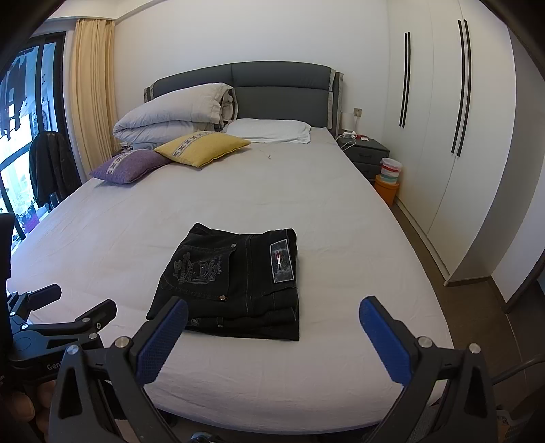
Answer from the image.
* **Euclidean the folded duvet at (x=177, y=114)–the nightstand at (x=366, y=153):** 149 centimetres
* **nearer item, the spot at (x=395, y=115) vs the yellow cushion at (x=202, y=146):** the yellow cushion at (x=202, y=146)
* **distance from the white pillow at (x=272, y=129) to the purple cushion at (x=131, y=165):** 97 centimetres
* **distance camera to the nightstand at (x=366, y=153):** 152 centimetres
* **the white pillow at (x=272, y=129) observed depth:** 134 centimetres
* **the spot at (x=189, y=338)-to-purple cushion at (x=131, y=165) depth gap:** 50 centimetres
